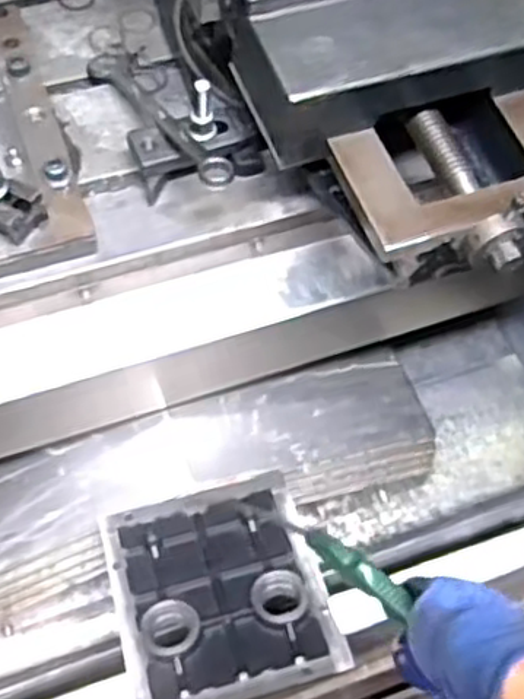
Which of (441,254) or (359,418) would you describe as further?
(359,418)

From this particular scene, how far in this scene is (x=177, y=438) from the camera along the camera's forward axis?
3.357 ft

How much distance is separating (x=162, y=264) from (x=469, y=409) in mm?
542

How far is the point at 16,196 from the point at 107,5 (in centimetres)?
32.3

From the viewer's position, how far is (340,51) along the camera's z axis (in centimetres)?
78.6

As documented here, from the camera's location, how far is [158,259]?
35.31 inches

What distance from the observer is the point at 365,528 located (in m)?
1.153

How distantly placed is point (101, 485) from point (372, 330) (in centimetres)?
42.0

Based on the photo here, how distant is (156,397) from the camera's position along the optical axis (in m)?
1.027

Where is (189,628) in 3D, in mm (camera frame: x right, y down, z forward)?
(-69, 265, 840)

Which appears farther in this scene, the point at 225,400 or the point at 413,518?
the point at 413,518

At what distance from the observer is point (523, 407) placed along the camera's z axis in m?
1.234

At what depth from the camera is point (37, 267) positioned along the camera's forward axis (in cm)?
85.0

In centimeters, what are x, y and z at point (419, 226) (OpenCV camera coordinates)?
(13.3, -10.3, 75.5)

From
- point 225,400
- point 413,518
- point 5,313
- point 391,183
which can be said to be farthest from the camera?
point 413,518

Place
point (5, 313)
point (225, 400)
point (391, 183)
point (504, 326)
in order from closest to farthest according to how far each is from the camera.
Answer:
1. point (391, 183)
2. point (5, 313)
3. point (225, 400)
4. point (504, 326)

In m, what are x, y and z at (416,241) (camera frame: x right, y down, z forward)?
(0.131, -0.091, 0.754)

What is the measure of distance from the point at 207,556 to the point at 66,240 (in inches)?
13.71

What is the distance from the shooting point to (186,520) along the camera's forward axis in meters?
0.933

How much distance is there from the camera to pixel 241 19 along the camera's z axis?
809 millimetres

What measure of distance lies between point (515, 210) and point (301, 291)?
0.836ft

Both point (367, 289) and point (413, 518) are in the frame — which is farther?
point (413, 518)

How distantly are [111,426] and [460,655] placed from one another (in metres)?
0.592
